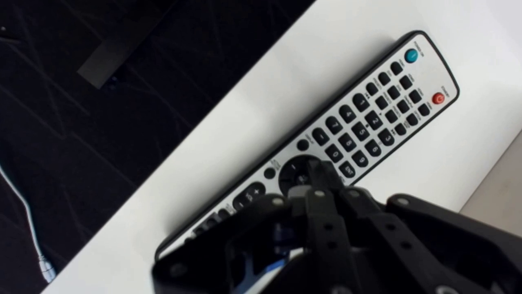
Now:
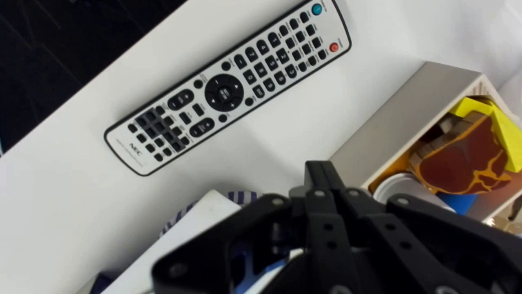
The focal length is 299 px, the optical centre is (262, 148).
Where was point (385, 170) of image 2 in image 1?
out of view
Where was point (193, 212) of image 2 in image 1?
out of view
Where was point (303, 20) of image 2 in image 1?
[395, 72]
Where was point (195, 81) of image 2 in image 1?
[266, 170]
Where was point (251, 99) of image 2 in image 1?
hidden
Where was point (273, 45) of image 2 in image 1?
[360, 109]
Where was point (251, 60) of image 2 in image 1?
[334, 132]
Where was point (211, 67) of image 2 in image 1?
[285, 149]
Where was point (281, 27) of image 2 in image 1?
[368, 85]
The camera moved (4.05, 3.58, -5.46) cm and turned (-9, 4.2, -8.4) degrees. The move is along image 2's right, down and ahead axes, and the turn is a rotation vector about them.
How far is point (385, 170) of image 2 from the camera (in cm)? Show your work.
In image 1: out of view, so can't triangulate
Estimated depth ≈ 25.0 cm
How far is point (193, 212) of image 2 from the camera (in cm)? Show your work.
In image 1: out of view, so can't triangulate
Estimated depth ≈ 23.7 cm
